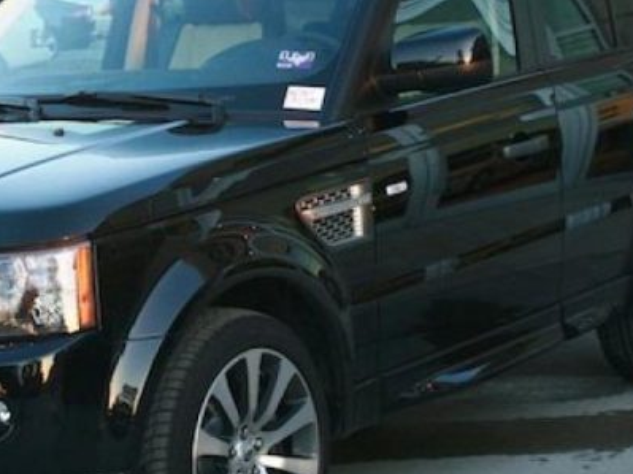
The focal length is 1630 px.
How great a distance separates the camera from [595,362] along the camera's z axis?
708cm

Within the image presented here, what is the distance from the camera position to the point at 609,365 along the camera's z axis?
6.83 meters

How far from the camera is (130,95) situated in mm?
5044

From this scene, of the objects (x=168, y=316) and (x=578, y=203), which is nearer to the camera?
(x=168, y=316)

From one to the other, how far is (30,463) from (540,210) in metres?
2.28

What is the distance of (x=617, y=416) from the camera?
623cm

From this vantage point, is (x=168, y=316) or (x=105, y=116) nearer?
(x=168, y=316)

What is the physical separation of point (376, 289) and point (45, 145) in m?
1.06

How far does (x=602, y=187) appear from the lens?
5895mm

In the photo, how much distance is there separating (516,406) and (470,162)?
1.56 m

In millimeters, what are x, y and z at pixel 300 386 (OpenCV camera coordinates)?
(-44, 415, 4538)

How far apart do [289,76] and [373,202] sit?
18.8 inches

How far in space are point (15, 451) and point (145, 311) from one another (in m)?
0.47

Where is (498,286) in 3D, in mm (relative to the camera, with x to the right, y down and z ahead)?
(595, 161, 5377)

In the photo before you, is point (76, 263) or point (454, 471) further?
point (454, 471)

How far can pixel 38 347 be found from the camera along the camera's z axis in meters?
3.87

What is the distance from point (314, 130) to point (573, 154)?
1.33 metres

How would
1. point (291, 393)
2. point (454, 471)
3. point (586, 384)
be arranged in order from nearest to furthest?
1. point (291, 393)
2. point (454, 471)
3. point (586, 384)

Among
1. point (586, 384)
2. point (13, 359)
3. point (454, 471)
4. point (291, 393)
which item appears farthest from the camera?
point (586, 384)

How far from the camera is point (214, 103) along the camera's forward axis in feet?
16.1

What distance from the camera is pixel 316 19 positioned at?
16.7ft

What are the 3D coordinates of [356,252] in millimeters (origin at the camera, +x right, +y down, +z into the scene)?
(114, 46, 4732)

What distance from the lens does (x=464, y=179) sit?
203 inches
